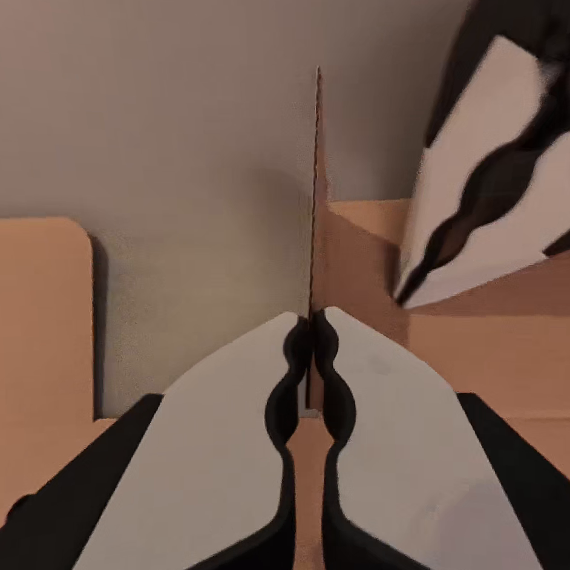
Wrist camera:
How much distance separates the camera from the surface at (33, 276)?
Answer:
around 25.0 cm
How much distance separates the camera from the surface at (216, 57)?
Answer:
around 27.9 cm
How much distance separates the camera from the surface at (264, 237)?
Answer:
around 24.3 cm
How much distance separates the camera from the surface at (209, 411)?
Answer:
around 8.9 cm
